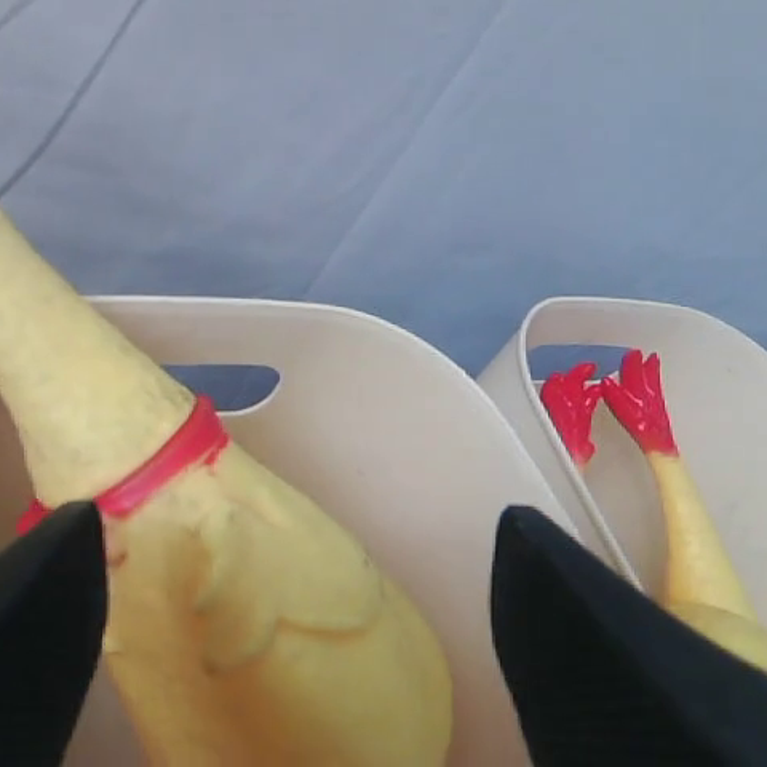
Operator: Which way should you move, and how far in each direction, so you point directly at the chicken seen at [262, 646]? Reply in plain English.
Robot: Move 0.9cm to the left and 5.1cm down.
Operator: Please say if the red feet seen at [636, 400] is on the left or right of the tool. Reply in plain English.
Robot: Pretty sure it's right.
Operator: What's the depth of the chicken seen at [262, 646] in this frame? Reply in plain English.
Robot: Approximately 17.4cm.
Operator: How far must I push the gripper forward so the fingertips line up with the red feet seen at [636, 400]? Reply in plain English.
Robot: Close to 20.3cm.
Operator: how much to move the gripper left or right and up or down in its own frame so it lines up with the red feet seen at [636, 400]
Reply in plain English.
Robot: Move 14.2cm to the right and 6.6cm down.
